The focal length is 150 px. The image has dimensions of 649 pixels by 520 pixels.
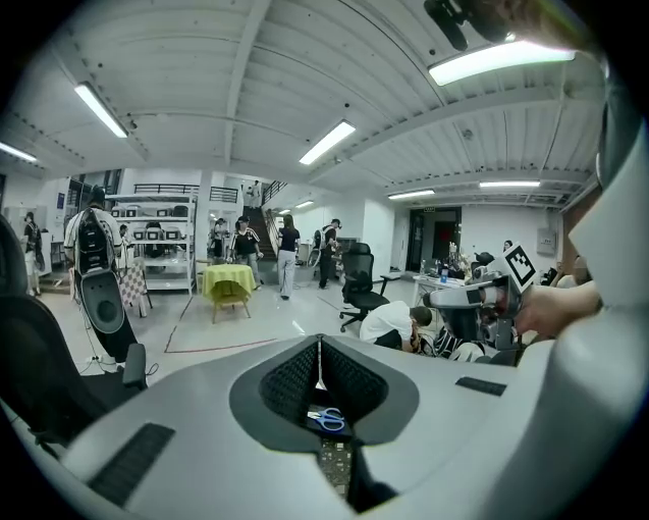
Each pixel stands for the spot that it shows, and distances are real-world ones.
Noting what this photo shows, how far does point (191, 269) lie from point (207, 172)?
203.9 centimetres

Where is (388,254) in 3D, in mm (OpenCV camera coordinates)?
(2045, -180, 4695)

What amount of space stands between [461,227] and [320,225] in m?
4.527

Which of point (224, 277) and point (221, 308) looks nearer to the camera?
point (224, 277)

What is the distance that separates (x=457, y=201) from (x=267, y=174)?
16.853ft

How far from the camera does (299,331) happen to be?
71.88 inches

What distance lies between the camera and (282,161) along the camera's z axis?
9.921 feet

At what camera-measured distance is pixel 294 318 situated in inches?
84.62

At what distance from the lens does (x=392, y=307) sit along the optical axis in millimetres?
1365

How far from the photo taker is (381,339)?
1.285m

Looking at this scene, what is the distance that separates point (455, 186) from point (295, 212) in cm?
573.1

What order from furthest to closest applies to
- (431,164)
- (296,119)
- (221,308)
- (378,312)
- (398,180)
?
(398,180)
(431,164)
(221,308)
(296,119)
(378,312)

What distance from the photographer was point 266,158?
2.862 metres

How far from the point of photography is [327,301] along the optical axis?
2.903m

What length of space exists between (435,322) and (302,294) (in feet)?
8.322

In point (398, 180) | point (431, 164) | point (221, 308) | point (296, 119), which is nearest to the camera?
point (296, 119)

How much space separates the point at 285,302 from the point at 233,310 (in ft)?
2.953

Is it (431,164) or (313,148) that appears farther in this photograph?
(431,164)

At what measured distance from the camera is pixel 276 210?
6.047 meters

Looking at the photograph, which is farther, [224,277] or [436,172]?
[436,172]

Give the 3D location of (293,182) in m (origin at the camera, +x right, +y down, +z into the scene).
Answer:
(-0.768, -1.973, 3.603)

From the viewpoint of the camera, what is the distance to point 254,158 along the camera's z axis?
2.836m

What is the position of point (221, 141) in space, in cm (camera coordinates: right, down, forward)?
(-184.8, -215.0, 204.9)
